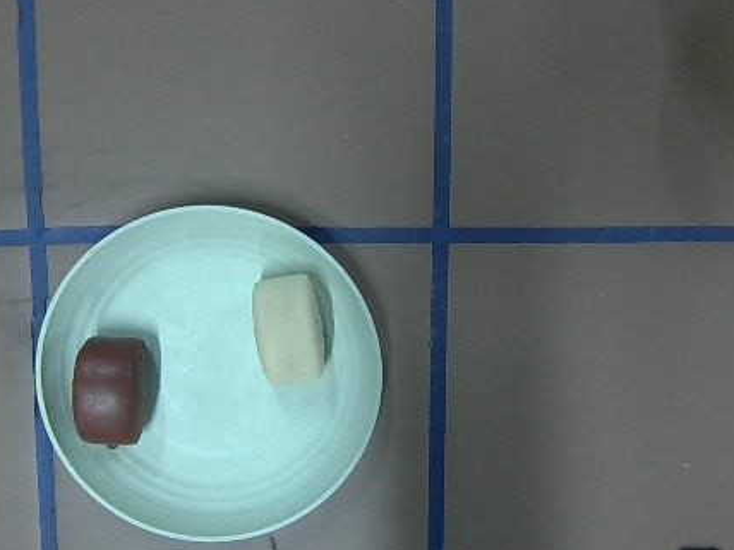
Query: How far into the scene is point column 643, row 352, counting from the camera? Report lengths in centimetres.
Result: 50 centimetres.
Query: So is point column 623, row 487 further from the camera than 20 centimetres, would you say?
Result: Yep.
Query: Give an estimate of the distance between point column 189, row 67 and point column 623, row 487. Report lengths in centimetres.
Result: 37 centimetres.
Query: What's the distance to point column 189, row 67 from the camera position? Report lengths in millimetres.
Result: 468 millimetres.
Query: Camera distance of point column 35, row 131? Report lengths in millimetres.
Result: 468 millimetres.
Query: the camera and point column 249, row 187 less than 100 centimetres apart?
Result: Yep.
